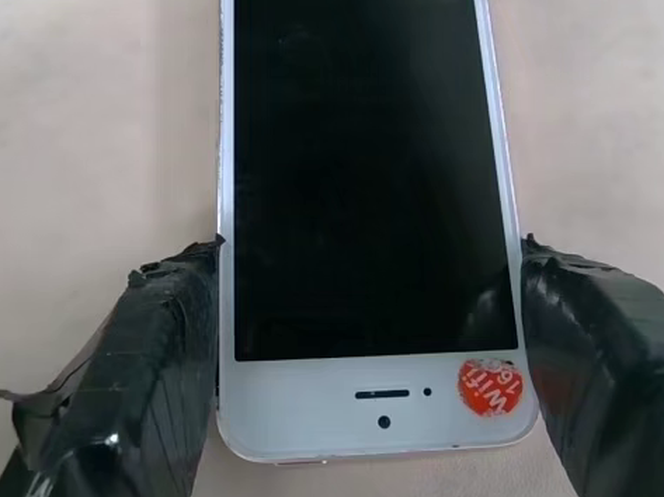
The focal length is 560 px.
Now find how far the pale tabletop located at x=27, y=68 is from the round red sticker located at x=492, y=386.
Going straight from the round red sticker located at x=492, y=386 to the pale tabletop located at x=27, y=68 covers 11.3cm.
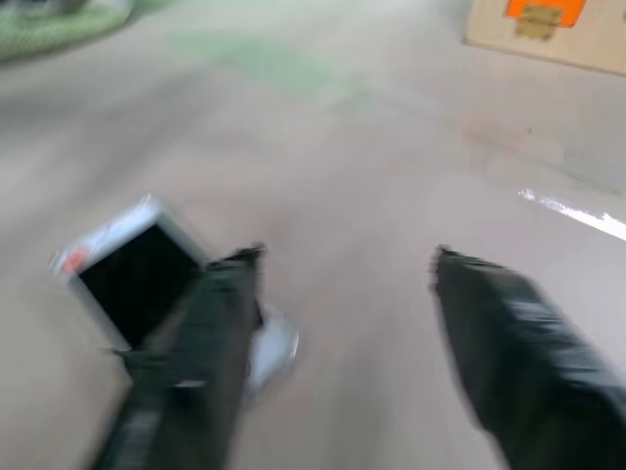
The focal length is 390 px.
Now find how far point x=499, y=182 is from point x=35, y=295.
Going straight from point x=35, y=295 to point x=499, y=182 covers 22.9cm.
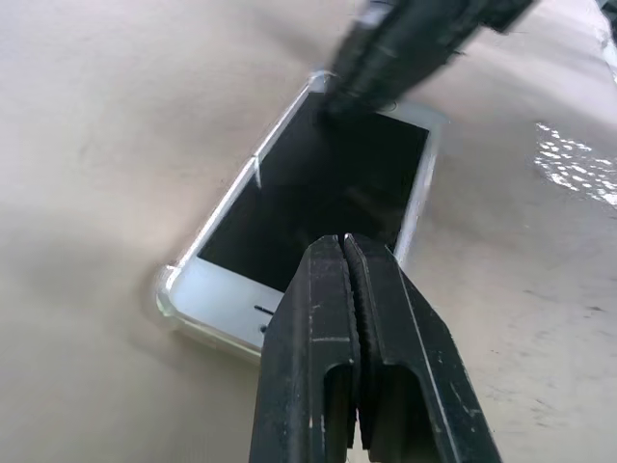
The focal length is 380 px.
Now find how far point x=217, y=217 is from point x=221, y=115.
Going straight from point x=221, y=115 to point x=217, y=217 covers 4.7cm.
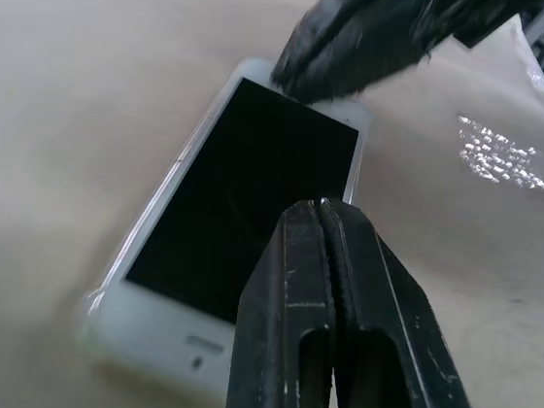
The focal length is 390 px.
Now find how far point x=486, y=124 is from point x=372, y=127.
Going straight from point x=372, y=127 to point x=486, y=124 covers 8.2cm.
